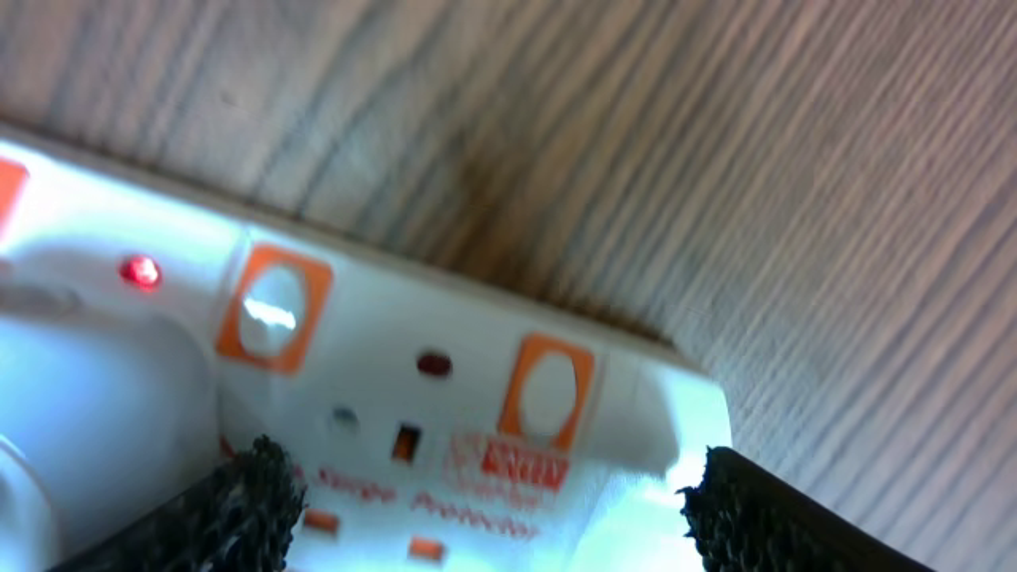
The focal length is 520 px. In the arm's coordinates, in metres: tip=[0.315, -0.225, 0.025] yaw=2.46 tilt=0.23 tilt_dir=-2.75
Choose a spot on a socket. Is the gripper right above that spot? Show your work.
Socket: at (475, 396)
Going straight down, the gripper lands at: (499, 451)
Gap right in the image ≈ -0.004 m
Gap up in the image ≈ 0.011 m
Image right, in the arm's axes = (cos(yaw), sin(yaw)) = (cos(2.46), sin(2.46)) = (-0.777, 0.630)
Image up, in the arm's axes = (-sin(yaw), cos(yaw)) = (-0.630, -0.777)
Move = gap right × image right + gap up × image up = -0.004 × (-0.777, 0.630) + 0.011 × (-0.630, -0.777) = (-0.004, -0.011) m
New position = tip + move = (0.315, -0.225) + (-0.004, -0.011) = (0.311, -0.236) m
Length of the move = √((-0.004)² + (-0.011)²) = 0.012 m
Lined up (within 0.02 m)? 0.012 < 0.02, so yes
